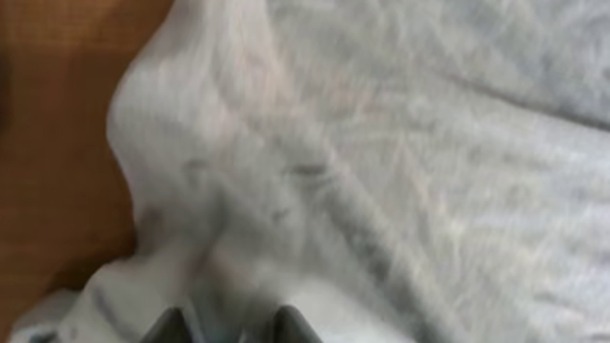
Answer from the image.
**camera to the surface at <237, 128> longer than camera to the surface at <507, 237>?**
nope

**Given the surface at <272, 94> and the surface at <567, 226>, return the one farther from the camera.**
the surface at <567, 226>

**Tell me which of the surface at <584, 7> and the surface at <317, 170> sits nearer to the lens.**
the surface at <317, 170>

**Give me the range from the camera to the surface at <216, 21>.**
roughly 17.4 cm

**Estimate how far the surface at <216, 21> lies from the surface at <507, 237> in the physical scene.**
roughly 13.8 cm

